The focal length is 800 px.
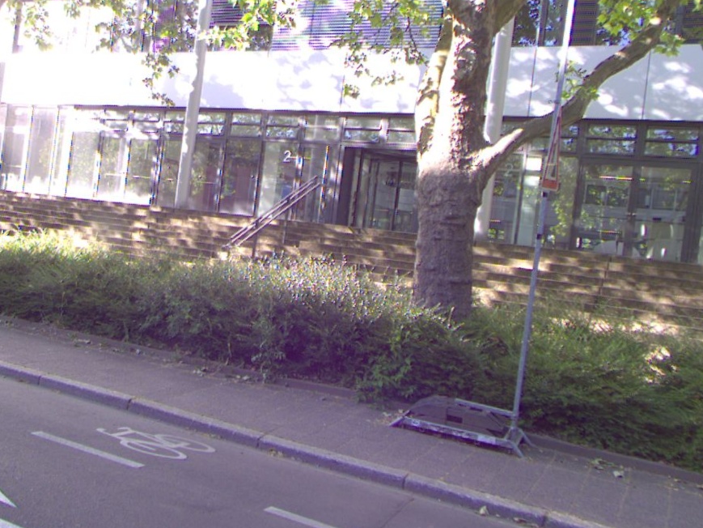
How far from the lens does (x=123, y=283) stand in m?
10.4

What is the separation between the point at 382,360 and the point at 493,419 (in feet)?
4.46

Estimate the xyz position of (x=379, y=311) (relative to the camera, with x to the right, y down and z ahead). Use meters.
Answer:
(0.28, 0.49, 8.86)

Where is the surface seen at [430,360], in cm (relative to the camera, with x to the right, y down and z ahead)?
(75, 93, 831)

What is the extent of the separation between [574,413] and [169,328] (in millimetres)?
4515

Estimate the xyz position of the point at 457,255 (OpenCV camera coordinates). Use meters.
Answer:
(1.09, -0.09, 8.98)

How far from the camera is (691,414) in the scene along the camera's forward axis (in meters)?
8.16

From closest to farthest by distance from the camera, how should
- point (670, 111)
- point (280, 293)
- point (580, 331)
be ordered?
point (280, 293)
point (580, 331)
point (670, 111)

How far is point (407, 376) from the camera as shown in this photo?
839 centimetres

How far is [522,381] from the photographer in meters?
7.58

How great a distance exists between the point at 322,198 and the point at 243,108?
12.0ft

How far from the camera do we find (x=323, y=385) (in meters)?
8.69

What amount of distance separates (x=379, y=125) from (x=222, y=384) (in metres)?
20.0

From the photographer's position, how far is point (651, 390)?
815 centimetres

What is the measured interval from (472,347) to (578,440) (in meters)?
1.24

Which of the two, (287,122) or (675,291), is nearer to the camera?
(675,291)

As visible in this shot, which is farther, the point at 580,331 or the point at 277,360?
the point at 580,331

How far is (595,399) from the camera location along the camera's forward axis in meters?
7.95

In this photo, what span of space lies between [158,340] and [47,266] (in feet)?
7.67

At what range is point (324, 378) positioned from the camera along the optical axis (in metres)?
8.87

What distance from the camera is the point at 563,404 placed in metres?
7.93

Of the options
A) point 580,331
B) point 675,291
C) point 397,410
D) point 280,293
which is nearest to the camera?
point 397,410

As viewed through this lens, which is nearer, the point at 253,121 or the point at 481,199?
the point at 481,199
